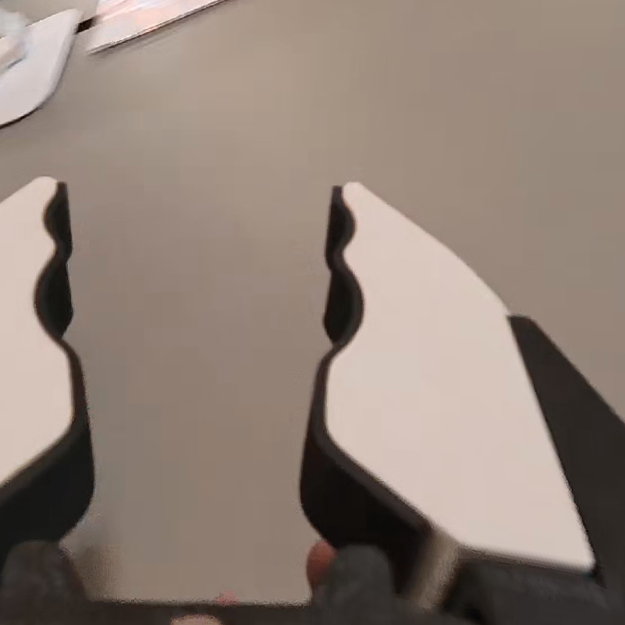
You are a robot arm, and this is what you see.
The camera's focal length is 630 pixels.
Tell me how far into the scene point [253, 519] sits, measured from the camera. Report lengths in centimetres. The depth is 23.6 centimetres.
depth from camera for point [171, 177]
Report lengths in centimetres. Around 35.9 centimetres.
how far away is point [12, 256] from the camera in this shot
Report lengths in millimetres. About 95 millimetres from the camera.
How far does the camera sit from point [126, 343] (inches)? 11.8 inches, roughly.
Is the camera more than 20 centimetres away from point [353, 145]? yep
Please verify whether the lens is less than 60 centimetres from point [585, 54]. yep
